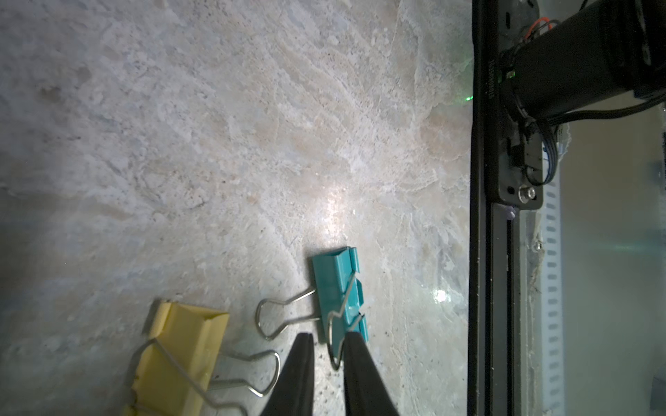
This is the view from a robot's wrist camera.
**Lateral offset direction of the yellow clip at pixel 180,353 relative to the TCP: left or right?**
left

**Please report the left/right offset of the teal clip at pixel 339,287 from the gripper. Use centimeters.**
0.5 to the right

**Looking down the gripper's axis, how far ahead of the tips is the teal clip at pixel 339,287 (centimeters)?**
2.7

